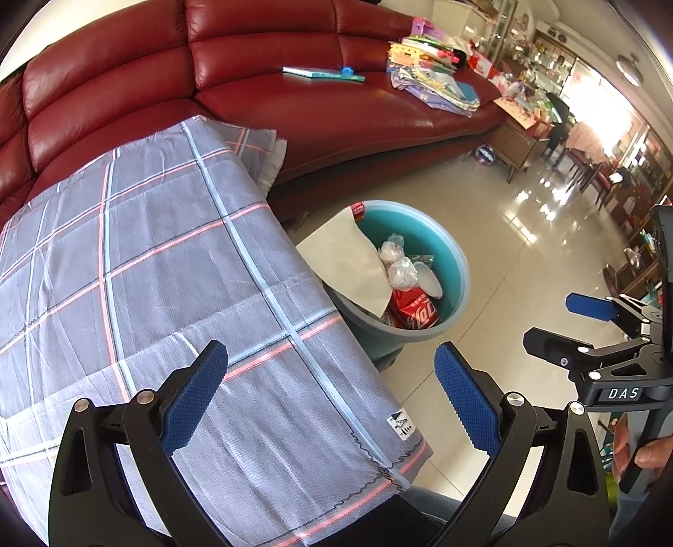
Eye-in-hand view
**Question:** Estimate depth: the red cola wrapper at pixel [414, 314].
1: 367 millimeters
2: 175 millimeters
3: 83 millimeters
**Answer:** 1

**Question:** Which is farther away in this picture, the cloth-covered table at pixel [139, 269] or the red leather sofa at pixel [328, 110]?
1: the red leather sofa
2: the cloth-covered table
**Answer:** 1

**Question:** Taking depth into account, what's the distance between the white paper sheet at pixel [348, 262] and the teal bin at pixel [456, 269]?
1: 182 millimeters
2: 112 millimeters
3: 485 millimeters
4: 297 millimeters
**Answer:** 1

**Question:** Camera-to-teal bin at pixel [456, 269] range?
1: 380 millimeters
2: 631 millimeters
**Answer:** 1

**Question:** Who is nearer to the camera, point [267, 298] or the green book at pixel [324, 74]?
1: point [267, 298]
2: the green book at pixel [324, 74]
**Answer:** 1

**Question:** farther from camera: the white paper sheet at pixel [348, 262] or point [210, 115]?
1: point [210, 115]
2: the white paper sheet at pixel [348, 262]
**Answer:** 1

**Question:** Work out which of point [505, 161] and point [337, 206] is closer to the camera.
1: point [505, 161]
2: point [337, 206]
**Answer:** 2

